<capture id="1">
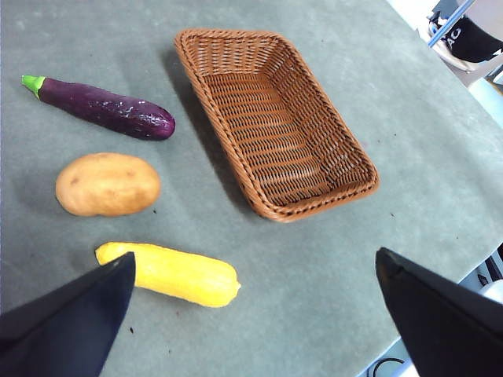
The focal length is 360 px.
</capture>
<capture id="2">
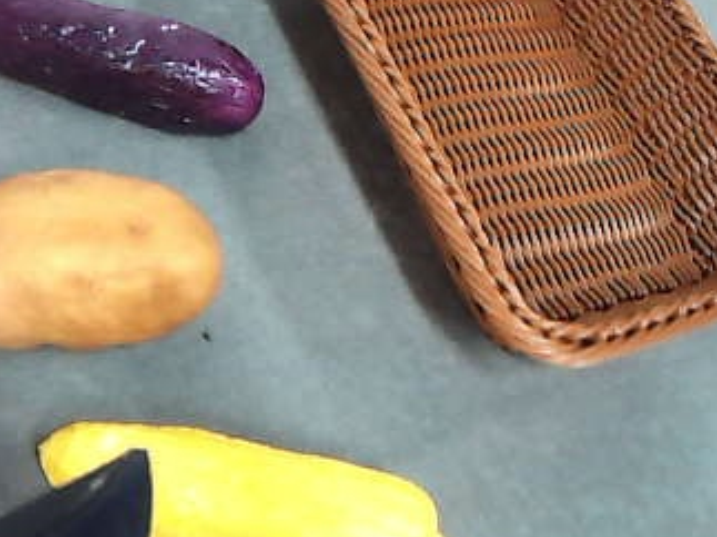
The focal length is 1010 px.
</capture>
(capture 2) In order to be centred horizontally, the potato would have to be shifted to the right.
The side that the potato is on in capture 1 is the left.
